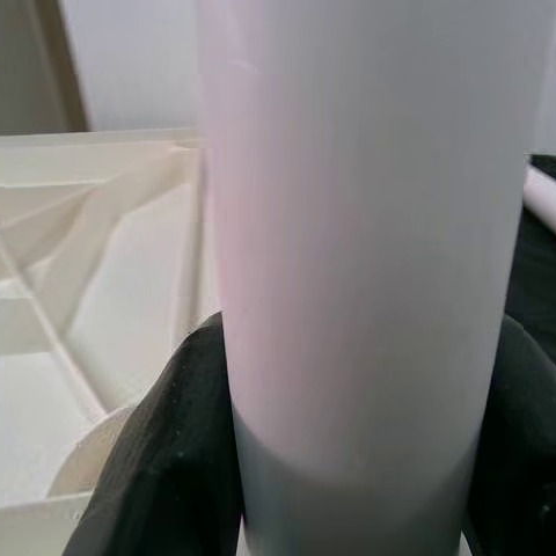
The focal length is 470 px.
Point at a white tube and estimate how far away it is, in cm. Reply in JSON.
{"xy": [405, 242], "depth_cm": 5.1}
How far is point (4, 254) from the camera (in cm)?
31.0
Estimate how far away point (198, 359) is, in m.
0.07
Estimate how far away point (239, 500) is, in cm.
6.7
